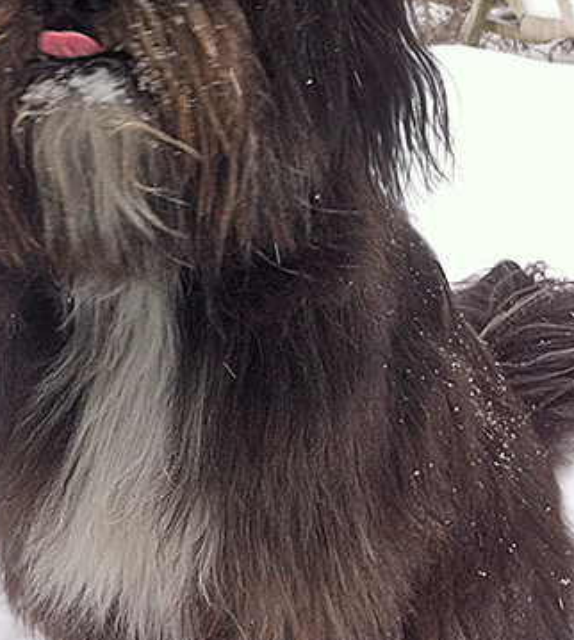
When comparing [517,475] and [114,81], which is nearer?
[114,81]

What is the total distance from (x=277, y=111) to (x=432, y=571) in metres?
0.67

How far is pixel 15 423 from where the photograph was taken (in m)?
1.32

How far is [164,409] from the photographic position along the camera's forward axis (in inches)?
49.2

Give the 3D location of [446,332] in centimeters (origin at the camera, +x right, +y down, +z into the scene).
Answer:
(21, 2, 150)

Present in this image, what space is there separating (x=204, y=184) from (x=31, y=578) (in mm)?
587

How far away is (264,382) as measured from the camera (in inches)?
48.1

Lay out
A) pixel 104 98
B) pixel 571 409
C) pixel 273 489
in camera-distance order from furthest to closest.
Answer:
pixel 571 409, pixel 273 489, pixel 104 98

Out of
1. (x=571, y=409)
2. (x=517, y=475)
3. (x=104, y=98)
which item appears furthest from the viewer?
(x=571, y=409)

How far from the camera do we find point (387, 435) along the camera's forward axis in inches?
52.9

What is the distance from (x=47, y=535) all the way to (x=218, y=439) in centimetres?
26

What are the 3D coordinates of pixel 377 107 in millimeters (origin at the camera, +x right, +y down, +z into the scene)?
(101, -241, 1271)

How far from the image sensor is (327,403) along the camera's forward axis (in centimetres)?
124

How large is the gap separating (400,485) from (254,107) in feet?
1.69

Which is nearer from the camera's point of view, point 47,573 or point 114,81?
point 114,81

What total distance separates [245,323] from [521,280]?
105 centimetres

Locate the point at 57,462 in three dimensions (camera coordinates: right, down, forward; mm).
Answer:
(-272, 169, 1300)

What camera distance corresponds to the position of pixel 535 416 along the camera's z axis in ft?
6.69

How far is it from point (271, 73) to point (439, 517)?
63 cm

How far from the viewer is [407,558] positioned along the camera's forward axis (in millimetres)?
1397

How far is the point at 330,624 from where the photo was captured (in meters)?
1.32

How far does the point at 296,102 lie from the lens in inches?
45.7

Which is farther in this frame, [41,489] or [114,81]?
[41,489]
